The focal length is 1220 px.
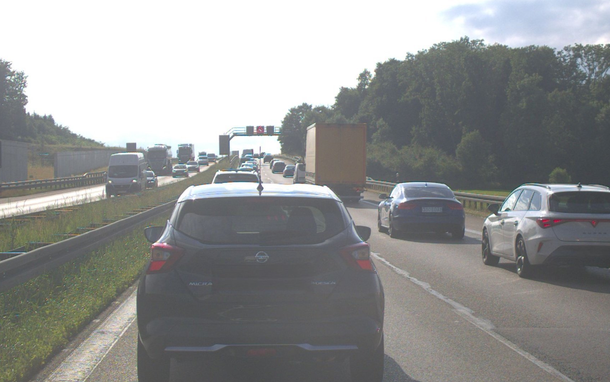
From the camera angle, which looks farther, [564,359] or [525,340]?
[525,340]

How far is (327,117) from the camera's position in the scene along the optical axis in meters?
60.9

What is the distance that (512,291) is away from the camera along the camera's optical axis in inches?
655

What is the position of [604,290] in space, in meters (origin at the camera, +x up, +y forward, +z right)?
(-1.36, 17.02, 4.15)

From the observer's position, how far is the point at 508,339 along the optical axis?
458 inches

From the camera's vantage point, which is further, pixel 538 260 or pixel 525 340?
pixel 538 260

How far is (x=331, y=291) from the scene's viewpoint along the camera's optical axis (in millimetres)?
8250

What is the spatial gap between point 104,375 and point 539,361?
11.9 ft

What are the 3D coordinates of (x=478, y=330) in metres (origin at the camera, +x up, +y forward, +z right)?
(-1.39, 12.34, 1.75)

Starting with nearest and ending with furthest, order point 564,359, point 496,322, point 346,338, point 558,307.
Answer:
point 346,338 → point 564,359 → point 496,322 → point 558,307

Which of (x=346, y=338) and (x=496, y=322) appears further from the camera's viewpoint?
(x=496, y=322)

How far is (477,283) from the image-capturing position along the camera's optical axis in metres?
17.9

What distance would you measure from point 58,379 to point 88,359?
96cm

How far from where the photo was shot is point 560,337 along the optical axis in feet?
38.7

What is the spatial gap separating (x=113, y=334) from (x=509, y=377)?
163 inches

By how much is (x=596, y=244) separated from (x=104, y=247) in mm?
7130

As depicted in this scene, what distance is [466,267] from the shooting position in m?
20.8

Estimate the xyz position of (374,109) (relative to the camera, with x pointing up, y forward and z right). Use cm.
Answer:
(402, 6090, 347)

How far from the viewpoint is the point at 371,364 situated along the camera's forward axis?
837 cm

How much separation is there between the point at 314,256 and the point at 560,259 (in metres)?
10.3

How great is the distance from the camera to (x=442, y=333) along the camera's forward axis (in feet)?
40.2

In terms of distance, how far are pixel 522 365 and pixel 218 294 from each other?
3196mm

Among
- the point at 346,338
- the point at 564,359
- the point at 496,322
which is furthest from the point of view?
the point at 496,322
